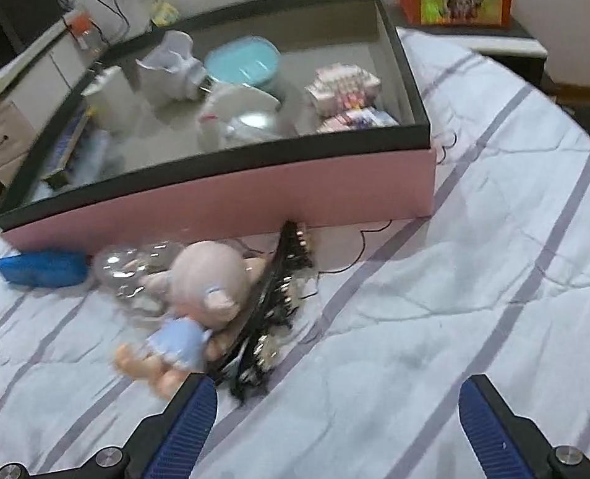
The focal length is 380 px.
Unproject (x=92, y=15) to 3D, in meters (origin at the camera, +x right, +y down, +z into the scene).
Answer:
(-0.774, -0.854, 1.102)

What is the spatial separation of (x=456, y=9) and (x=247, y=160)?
3.619ft

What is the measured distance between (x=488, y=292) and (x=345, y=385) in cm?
7.8

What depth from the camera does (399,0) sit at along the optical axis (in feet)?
3.564

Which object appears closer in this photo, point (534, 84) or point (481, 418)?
point (481, 418)

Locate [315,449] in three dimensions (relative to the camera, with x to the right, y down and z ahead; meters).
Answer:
(0.007, 0.084, 0.136)

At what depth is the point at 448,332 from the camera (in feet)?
0.495

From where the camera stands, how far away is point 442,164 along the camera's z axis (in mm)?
208

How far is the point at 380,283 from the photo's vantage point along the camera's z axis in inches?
6.81

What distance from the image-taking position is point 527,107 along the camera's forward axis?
22.6cm

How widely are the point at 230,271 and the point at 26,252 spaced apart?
0.588 feet

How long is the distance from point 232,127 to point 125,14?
1350 millimetres

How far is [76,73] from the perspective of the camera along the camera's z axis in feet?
3.588

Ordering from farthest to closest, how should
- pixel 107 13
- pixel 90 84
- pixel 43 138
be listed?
pixel 107 13 → pixel 90 84 → pixel 43 138

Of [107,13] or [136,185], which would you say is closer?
[136,185]

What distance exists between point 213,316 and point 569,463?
14.4cm

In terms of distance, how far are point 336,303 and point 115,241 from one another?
0.457ft

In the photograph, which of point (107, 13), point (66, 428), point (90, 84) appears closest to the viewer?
point (66, 428)

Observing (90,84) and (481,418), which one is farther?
(90,84)

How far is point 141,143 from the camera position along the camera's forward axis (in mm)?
293

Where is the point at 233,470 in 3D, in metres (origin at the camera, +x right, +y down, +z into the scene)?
(-0.028, 0.095, 0.138)

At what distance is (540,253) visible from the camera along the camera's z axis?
161 mm

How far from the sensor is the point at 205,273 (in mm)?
164
